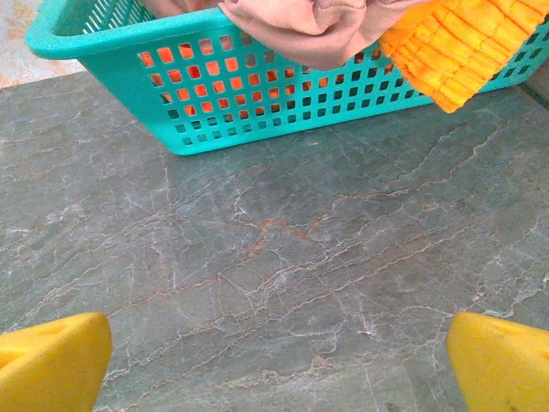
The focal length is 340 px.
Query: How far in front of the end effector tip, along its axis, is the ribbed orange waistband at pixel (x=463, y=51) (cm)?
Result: roughly 8.8 cm
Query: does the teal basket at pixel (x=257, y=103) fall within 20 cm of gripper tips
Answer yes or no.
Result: yes
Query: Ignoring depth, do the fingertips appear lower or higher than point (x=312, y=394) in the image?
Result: higher
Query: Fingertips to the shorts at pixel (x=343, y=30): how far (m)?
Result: roughly 0.104 m
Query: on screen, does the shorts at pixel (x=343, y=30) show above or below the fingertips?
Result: above
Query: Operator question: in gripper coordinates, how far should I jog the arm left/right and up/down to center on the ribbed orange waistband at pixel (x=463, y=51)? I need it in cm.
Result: right: 7.9 cm; up: 6.8 cm
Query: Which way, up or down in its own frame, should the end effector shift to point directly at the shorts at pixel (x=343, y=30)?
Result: up
